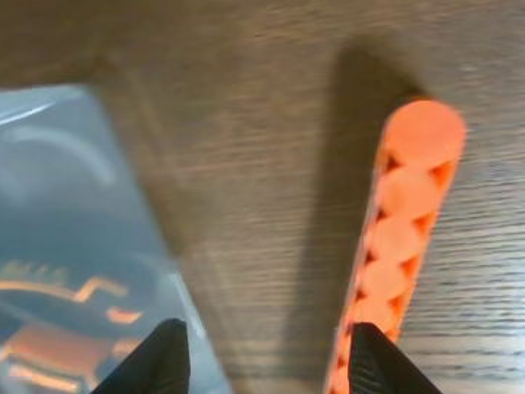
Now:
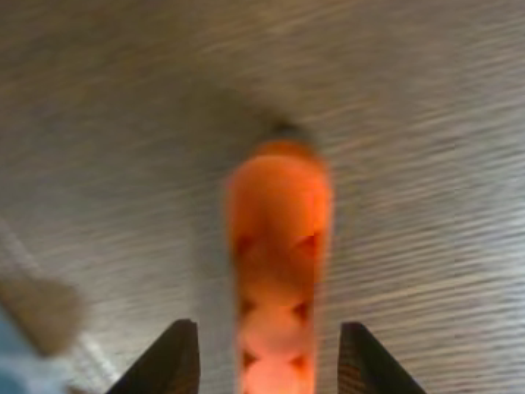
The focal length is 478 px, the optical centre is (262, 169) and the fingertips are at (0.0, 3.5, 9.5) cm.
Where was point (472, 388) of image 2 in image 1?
[514, 319]
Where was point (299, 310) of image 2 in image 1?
[419, 221]
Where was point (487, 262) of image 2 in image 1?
out of view
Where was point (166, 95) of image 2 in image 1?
[330, 54]
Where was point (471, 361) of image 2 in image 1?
[517, 295]
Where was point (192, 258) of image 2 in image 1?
[318, 186]
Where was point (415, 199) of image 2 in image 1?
[503, 160]
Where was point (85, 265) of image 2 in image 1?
[228, 182]
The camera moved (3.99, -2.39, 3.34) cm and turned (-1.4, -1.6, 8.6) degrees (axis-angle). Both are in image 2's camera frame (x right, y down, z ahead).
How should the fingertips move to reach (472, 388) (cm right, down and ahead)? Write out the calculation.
In image 1: (514, 319)
Lens distortion: small
With the camera's turn undone = (514, 319) rotated by (1.4, 1.6, -8.6) degrees = (549, 268)
Shift in y = 268 - 388 = -120 px
Pixels from centre = 268 - 169 = 99 px
Depth = (focal length × move down - pixels from centre × move ahead) / shift = (478 × (-2.39) - 99 × 3.34) / (-120) = (-1142.42 - 330.66) / (-120) = -1473.08 / (-120) = 12.3 cm
Right of the camera = (x - centre x) × depth / focal length = (472 - 262) × 12.3 / 478 = 5.4 cm
Down from the camera = (y - centre y) × depth / focal length = (388 - 169) × 12.3 / 478 = 5.6 cm
Offset = (right, down, depth) - fingertips = (5.4, 5.6, 12.3) - (0.0, 3.5, 9.5) = (5.4, 2.1, 2.8) cm
Between the fingers? no
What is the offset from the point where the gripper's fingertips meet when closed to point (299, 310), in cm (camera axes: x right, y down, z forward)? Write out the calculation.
In image 1: (419, 221)
Lens distortion: small
With the camera's turn undone = (419, 221) rotated by (1.4, 1.6, -8.6) degrees = (439, 184)
Shift in x = 439 - 299 = 140 px
Pixels from centre = 439 - 262 = 177 px
Depth = (focal length × move right - pixels from centre × move ahead) / shift = (478 × 3.99 - 177 × 3.34) / 140 = (1907.22 - 591.18) / 140 = 1316.04 / 140 = 9.4 cm
Right of the camera = (x - centre x) × depth / focal length = (299 - 262) × 9.4 / 478 = 0.7 cm
Down from the camera = (y - centre y) × depth / focal length = (310 - 169) × 9.4 / 478 = 2.8 cm
Offset = (right, down, depth) - fingertips = (0.7, 2.8, 9.4) - (0.0, 3.5, 9.5) = (0.7, -0.7, -0.1) cm
Between the fingers? yes
